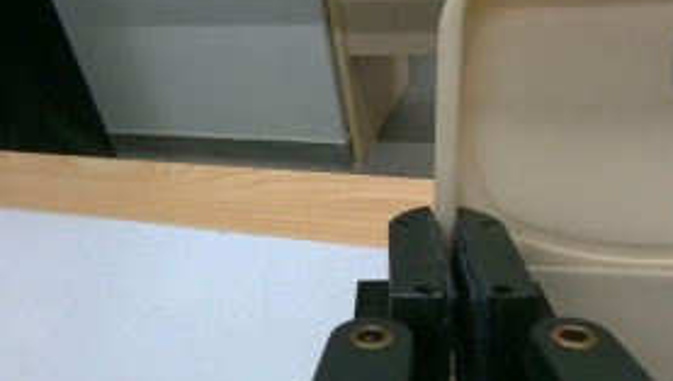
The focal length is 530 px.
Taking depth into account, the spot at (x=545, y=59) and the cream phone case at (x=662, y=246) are 5.4 cm apart.
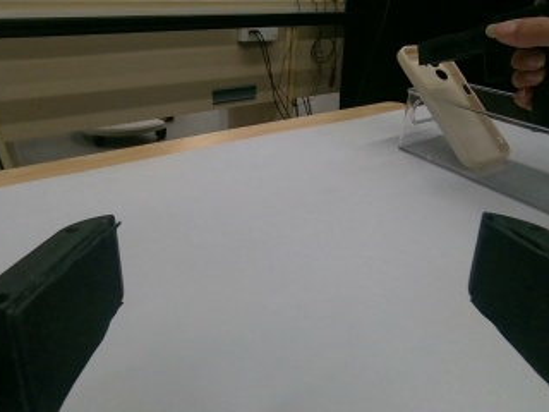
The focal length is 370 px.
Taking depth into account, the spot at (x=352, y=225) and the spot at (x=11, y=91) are 130.1 cm apart.
